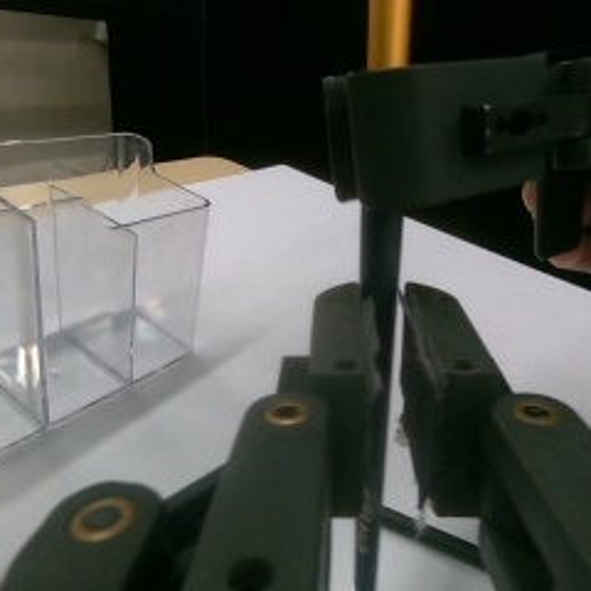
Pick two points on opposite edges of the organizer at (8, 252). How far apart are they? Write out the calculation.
Actual span ≈ 12.0 cm
Edge pixels: (2, 143), (26, 440)
Span in the image = √((26 − 2)² + (440 − 143)²) = 298 px
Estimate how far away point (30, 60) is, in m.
1.40
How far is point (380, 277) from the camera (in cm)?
9.1
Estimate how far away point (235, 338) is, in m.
0.30
